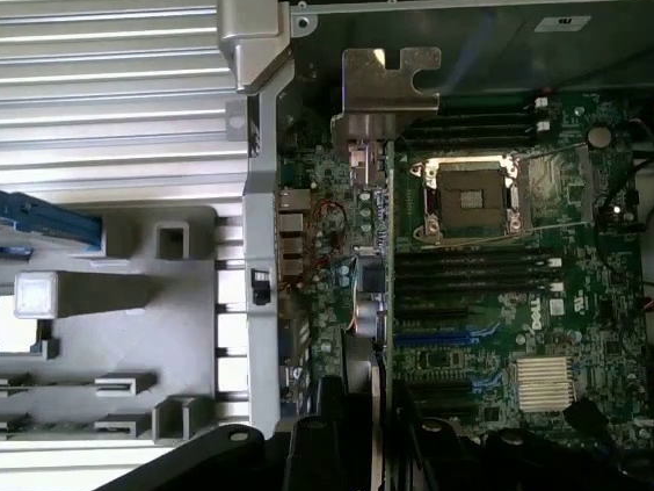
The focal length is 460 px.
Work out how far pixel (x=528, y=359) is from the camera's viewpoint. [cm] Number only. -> 37.2
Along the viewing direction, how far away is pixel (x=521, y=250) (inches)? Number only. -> 15.0
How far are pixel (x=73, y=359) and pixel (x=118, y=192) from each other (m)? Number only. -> 0.156
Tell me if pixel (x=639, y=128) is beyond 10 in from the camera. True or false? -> True.
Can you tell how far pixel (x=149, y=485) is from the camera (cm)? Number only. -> 8.1
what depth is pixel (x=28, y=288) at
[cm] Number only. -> 26.9
